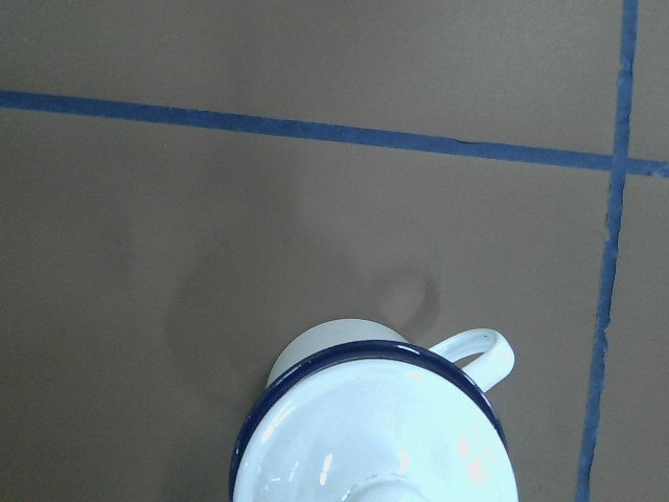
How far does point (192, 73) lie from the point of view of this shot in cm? 27.8
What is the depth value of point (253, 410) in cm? 19.1
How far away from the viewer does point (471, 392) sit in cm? 19.3
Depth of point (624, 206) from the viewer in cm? 29.8
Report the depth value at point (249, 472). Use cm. 18.1
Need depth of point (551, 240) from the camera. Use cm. 29.5
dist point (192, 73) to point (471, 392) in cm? 22.5
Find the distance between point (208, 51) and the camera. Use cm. 27.8
